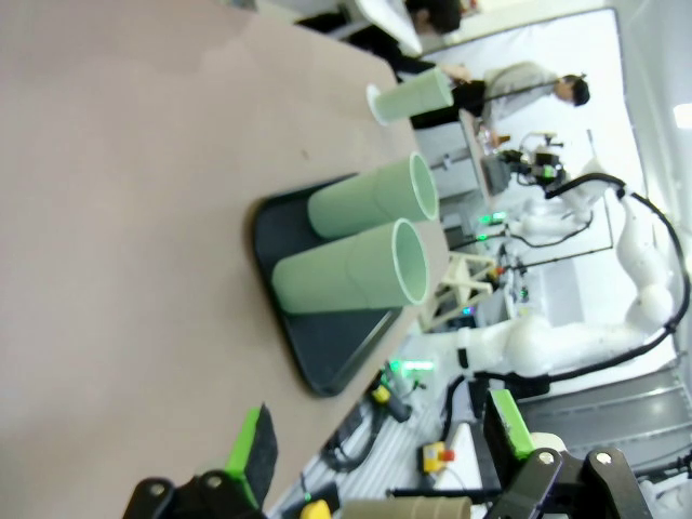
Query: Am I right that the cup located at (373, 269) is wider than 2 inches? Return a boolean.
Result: true
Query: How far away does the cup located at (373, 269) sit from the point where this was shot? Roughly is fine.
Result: Approximately 14 inches.
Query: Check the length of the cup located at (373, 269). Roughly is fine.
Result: About 7 inches, I think.
